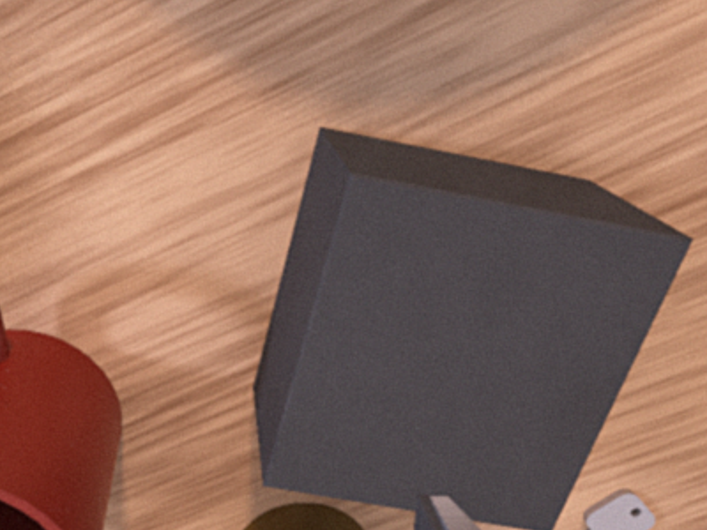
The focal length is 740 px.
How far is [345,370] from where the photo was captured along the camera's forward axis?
201 mm

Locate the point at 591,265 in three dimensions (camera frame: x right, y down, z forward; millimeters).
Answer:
(57, 0, 201)

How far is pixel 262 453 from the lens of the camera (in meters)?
0.22

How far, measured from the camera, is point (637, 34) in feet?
0.79

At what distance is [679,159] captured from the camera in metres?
0.26

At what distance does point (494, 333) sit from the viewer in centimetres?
20.4

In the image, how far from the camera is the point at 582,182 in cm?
24.5

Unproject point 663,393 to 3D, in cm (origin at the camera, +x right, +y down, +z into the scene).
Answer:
(10.7, 4.6, 29.1)

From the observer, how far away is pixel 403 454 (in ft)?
0.70

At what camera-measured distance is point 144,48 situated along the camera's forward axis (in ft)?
0.70
